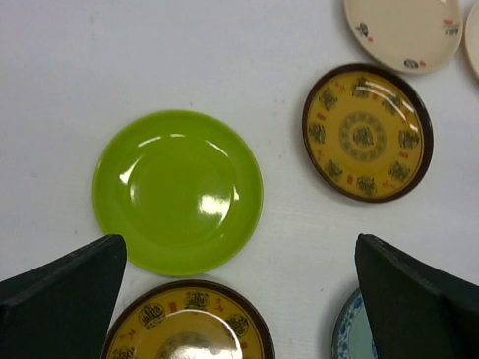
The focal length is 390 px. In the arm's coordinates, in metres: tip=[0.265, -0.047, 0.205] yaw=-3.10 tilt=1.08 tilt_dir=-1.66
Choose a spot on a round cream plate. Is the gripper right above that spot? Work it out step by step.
Round cream plate: pixel (401, 4)
Where the gripper would land: (196, 258)
Error right in the picture ≈ 0.229 m
Error up in the picture ≈ 0.292 m
Picture right, in the arm's axes = (cos(yaw), sin(yaw)) = (cos(-3.10), sin(-3.10)) = (-0.999, -0.042)
Picture up, in the arm's axes = (-sin(yaw), cos(yaw)) = (0.042, -0.999)
Move = error right × picture right + error up × picture up = 0.229 × (-0.999, -0.042) + 0.292 × (0.042, -0.999) = (-0.217, -0.301) m
Goal = tip + move = (0.265, -0.047) + (-0.217, -0.301) = (0.048, -0.348) m
Distance to move = √((-0.217)² + (-0.301)²) = 0.371 m
Lined up (within 0.02 m)? 0.371 ≥ 0.02, so no
